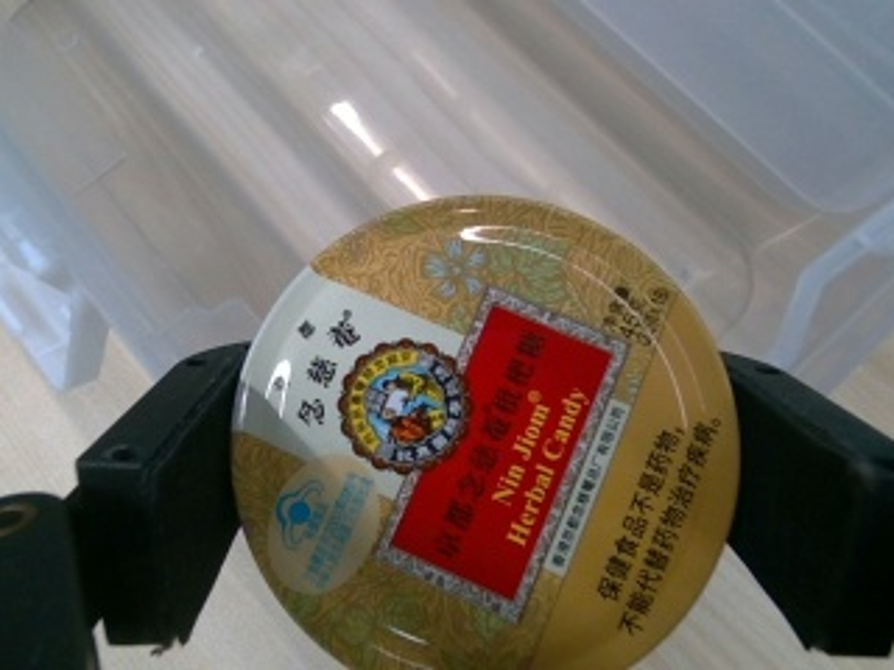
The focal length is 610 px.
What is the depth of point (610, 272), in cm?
7.0
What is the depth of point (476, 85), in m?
0.258
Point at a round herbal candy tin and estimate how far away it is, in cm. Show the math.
Pixel: (487, 445)
Edge pixels: (236, 430), (736, 436)
Apparent size = √((736 − 236)² + (436 − 430)²) = 500 px
Real size ≈ 5.9 cm
Depth = focal length × real size ÷ apparent size = 610 × 5.9 ÷ 500 = 7.2 cm
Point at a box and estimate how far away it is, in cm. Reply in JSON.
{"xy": [169, 140], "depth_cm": 25.3}
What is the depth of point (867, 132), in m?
0.251
